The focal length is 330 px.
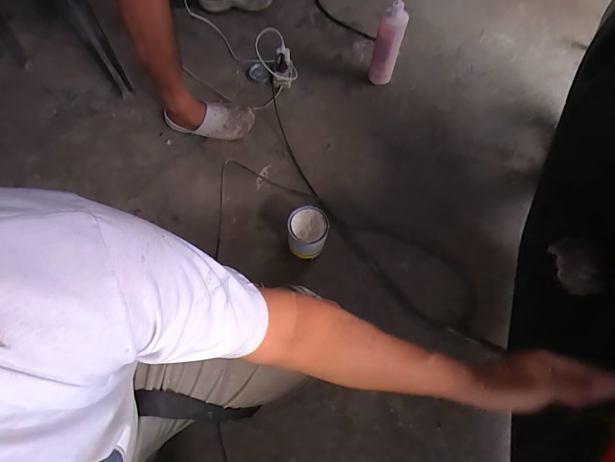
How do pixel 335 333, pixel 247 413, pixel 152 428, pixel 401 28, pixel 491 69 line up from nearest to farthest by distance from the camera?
pixel 335 333, pixel 152 428, pixel 247 413, pixel 401 28, pixel 491 69

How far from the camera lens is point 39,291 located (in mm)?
159

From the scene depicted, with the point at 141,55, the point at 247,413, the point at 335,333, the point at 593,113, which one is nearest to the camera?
the point at 335,333

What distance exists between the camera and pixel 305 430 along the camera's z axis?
0.717m

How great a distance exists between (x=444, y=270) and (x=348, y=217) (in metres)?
0.294

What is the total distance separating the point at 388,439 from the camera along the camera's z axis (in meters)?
0.718

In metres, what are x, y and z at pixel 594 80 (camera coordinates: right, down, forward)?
(0.500, -0.262, 0.567)

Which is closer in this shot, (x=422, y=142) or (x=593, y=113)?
(x=593, y=113)

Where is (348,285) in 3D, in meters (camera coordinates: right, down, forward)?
(0.108, 0.143, 0.856)

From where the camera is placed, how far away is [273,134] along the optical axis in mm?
1019

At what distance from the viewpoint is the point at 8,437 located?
175 millimetres

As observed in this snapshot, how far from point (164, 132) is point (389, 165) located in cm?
70.1

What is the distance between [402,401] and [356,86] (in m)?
0.978

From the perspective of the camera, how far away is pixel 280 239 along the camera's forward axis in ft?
2.816

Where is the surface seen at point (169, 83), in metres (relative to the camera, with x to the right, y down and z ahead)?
(-0.353, -0.377, 0.832)

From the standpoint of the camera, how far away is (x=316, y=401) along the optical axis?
741 millimetres

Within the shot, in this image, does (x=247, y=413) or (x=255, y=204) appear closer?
(x=247, y=413)

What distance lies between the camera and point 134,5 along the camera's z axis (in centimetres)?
67.0

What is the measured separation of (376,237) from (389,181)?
0.191 metres

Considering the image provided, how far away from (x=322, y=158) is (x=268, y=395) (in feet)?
2.180

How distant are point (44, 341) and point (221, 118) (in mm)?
857

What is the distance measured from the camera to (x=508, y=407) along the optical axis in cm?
35.8

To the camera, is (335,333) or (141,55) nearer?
(335,333)
